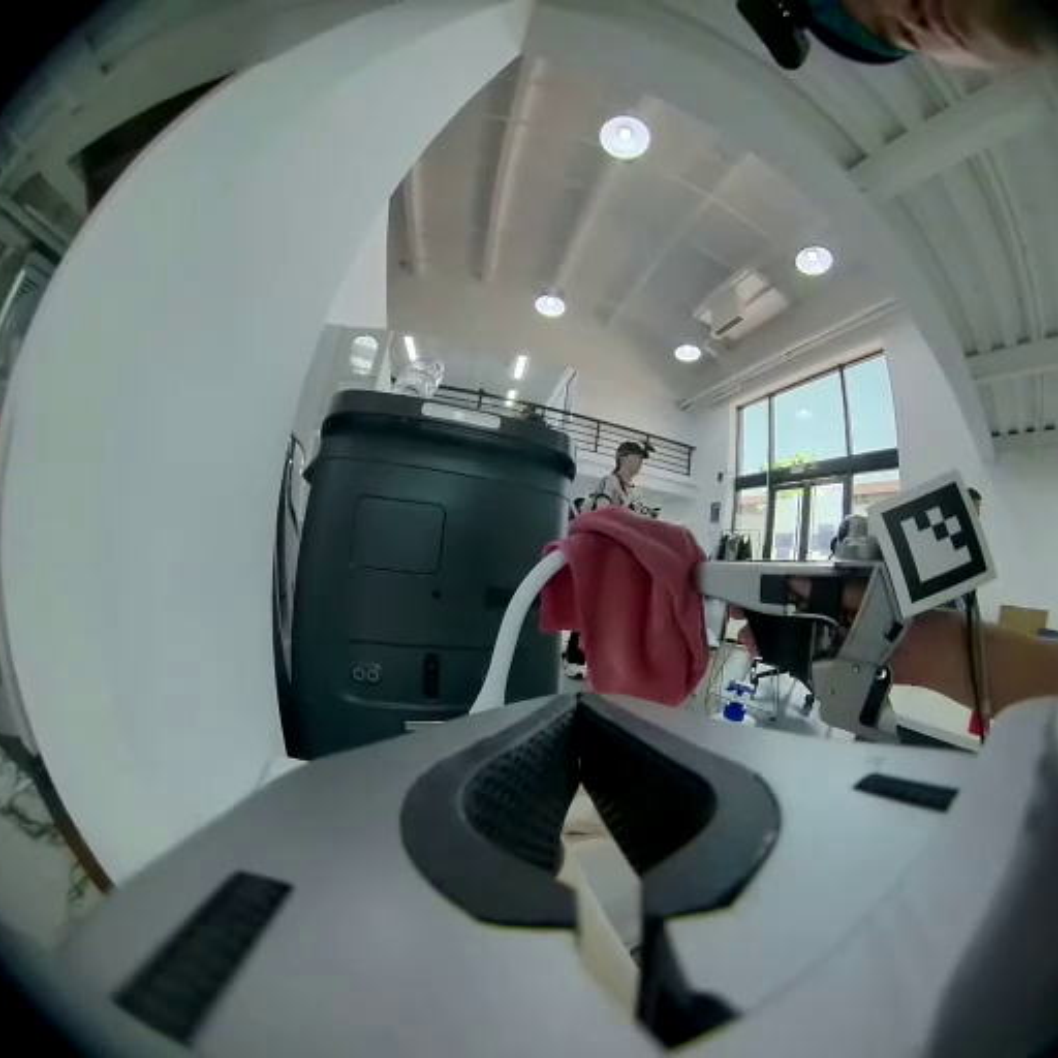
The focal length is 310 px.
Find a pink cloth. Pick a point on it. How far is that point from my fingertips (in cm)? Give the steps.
Where the fingertips would meet: at (591, 679), depth ≈ 11.0 cm
Pink cloth: at (627, 589), depth ≈ 23.7 cm
Forward = object depth - fingertip depth = 23.7 - 11.0 = 12.7 cm
Right of the fingertips ≈ 3.6 cm
Down from the fingertips ≈ -1.2 cm
Total distance = √(forward² + right² + down²) = √(12.7² + 3.6² + (-1.2)²) = 13.3 cm
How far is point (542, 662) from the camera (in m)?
0.61
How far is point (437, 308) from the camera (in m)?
4.37
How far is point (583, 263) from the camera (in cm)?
397.1
